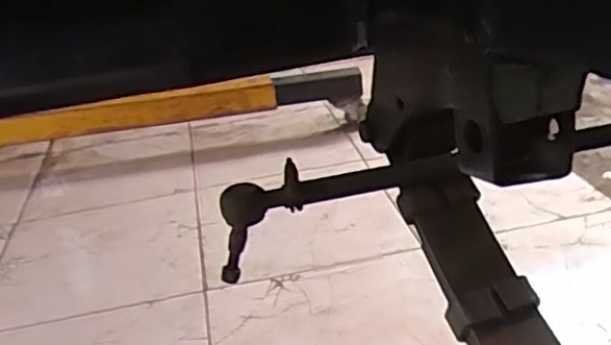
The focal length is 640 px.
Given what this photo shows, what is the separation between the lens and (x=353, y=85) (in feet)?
4.67

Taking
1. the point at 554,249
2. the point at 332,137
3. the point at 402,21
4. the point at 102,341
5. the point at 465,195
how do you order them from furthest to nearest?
the point at 332,137
the point at 554,249
the point at 102,341
the point at 465,195
the point at 402,21

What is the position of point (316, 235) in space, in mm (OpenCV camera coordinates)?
(21, 116, 1186)

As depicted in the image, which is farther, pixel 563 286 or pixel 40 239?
pixel 40 239

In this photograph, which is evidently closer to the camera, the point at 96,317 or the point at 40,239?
the point at 96,317

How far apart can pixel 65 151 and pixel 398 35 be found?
1170 millimetres

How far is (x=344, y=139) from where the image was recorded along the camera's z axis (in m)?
1.47

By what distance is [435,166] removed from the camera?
57.7cm

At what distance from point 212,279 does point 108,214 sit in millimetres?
303

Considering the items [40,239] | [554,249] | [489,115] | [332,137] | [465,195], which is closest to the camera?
[489,115]

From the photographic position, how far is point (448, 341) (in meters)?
0.89

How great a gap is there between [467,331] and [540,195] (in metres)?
0.79

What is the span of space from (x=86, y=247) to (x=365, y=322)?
1.771 ft

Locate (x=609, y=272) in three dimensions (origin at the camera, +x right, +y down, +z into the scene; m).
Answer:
(0.475, 0.156, 0.999)

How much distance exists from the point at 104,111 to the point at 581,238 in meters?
0.96

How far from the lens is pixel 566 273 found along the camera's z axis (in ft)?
3.30

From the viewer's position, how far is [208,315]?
0.99 meters

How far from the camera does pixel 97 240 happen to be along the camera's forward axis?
118.9 centimetres

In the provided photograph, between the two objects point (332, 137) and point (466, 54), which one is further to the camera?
point (332, 137)

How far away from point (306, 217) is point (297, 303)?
23.7 centimetres

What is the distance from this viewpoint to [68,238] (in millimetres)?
1206

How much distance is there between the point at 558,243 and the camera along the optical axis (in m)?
1.08

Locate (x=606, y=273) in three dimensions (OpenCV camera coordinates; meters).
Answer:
(0.469, 0.157, 0.997)
